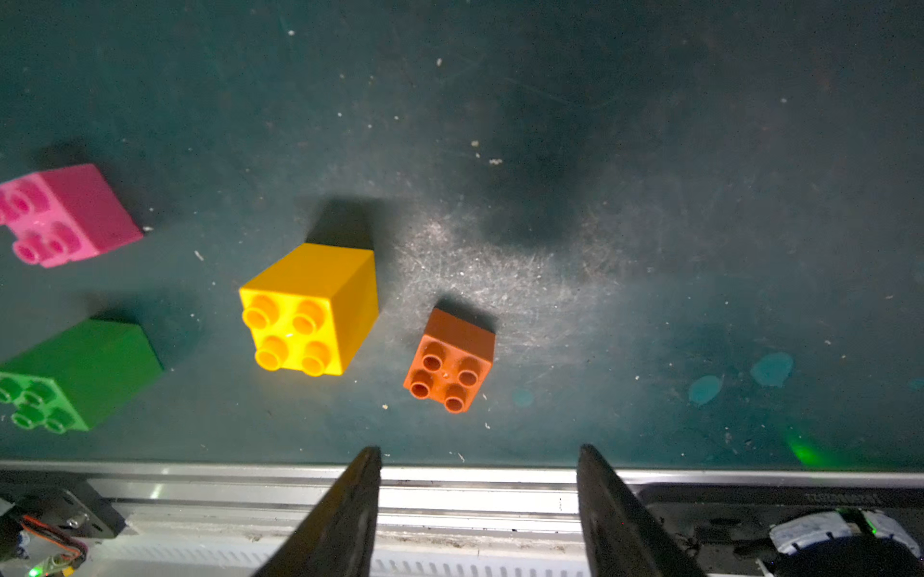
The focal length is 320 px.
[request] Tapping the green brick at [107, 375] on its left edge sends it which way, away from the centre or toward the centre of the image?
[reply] toward the centre
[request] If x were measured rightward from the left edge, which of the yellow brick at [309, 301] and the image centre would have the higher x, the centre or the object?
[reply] the centre
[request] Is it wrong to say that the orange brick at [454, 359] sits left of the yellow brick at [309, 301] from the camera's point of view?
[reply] yes
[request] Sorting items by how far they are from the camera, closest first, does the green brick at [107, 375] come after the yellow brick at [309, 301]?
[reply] yes
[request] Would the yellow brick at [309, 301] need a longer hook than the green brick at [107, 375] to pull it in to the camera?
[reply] no
